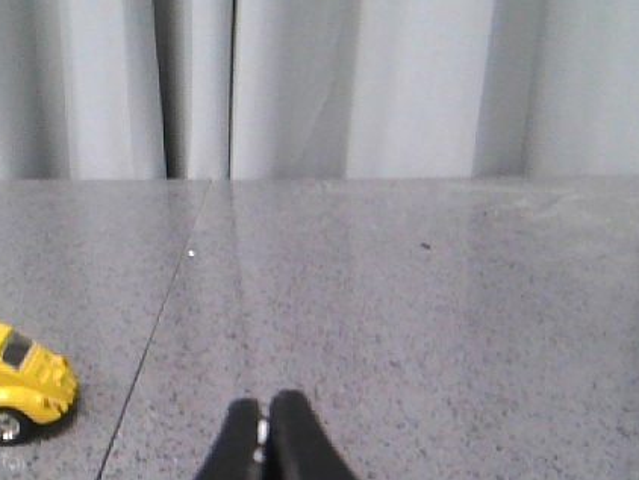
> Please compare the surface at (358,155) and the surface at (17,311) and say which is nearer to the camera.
the surface at (17,311)
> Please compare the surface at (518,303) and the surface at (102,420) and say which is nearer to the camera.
the surface at (102,420)
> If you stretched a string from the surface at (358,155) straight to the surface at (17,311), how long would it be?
15.2 inches
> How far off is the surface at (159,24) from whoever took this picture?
26.0 inches
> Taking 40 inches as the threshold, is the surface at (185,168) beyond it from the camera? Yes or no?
no
